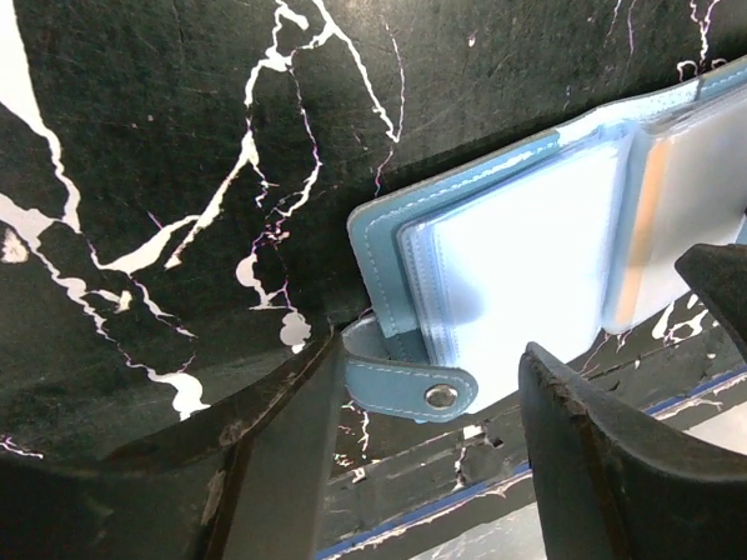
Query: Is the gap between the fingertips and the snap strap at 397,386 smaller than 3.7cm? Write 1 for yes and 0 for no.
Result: 1
